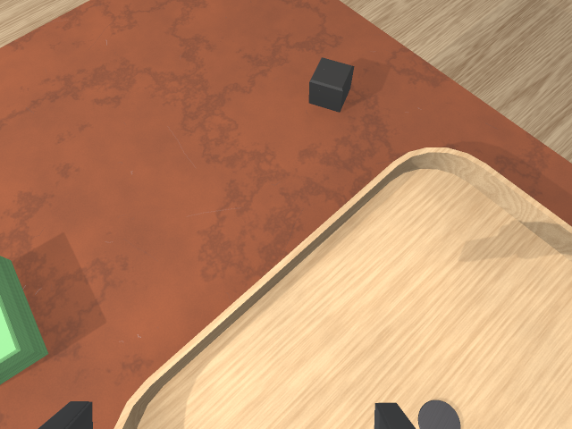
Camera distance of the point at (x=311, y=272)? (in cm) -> 24.4 cm.
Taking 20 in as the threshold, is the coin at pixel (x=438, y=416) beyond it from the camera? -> No.
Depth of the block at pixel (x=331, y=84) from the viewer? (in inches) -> 10.9 in.
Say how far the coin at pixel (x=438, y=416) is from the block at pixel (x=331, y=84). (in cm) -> 22.1 cm.
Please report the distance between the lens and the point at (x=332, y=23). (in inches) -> 13.4 in.
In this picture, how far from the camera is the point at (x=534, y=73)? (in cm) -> 126.7 cm.
